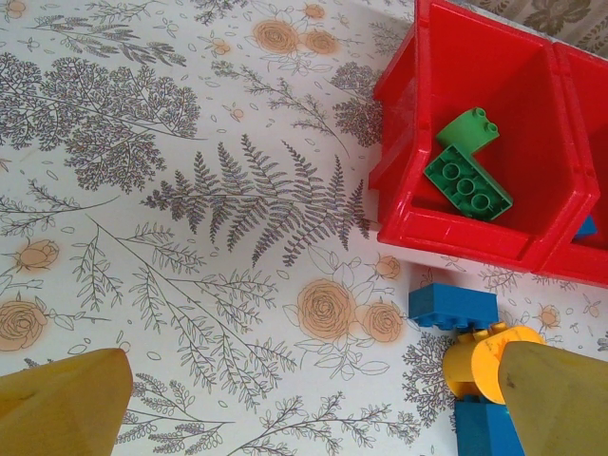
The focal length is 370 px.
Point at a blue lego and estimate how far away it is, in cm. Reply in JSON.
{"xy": [444, 306], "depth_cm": 23.3}
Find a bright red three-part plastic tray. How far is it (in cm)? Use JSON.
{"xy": [461, 61], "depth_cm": 30.2}
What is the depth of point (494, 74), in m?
0.31
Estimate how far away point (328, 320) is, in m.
0.24
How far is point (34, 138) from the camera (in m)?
0.24
